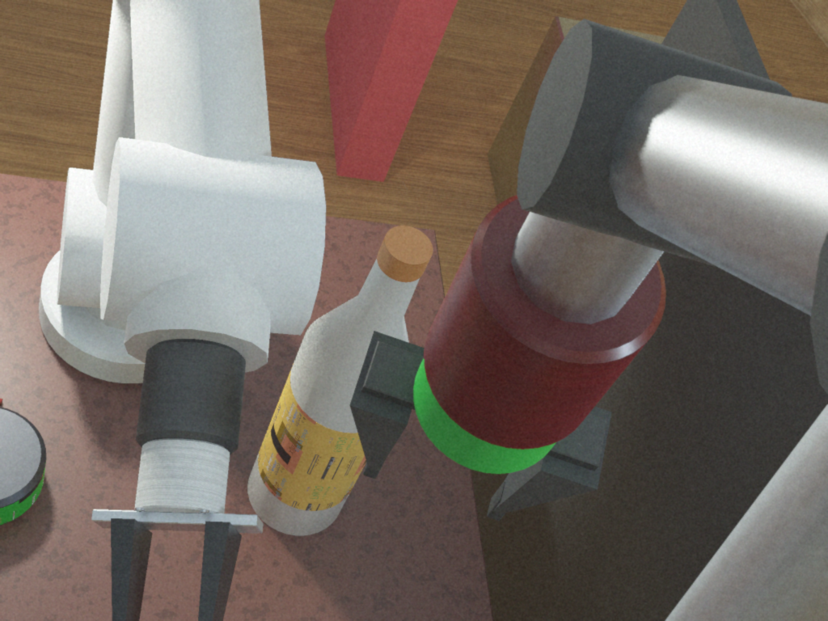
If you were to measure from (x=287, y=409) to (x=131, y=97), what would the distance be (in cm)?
23.7

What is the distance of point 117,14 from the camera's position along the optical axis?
78.3 centimetres

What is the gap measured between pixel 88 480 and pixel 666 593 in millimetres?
445

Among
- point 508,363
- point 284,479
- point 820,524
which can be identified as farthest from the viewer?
point 284,479

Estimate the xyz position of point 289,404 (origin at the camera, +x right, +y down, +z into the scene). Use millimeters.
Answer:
(-84, 64, 802)

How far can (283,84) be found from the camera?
7.449 feet

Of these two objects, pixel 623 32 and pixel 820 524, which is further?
pixel 623 32

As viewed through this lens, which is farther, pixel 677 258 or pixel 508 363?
pixel 677 258

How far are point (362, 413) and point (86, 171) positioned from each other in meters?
0.46

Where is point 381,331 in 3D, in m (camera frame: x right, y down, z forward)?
(-0.020, 0.013, 0.738)

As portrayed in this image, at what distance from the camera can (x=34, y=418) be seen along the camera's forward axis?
2.931 feet

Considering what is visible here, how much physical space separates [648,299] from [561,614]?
71.6cm

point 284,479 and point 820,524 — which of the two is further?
point 284,479

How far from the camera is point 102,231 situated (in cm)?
84.7

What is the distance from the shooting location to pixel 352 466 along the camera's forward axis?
833mm

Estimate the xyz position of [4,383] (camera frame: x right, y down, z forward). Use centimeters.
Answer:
(-31.4, 5.6, 90.4)

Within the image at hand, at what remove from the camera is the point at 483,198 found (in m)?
2.25

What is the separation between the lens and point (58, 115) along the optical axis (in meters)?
2.05

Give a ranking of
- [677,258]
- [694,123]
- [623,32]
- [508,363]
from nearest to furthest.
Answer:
[694,123] → [623,32] → [508,363] → [677,258]

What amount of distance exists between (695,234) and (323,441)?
1.783ft

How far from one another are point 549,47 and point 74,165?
84.3 cm

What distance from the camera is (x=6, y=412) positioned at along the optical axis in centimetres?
85.0

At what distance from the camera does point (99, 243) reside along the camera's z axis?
33.32 inches
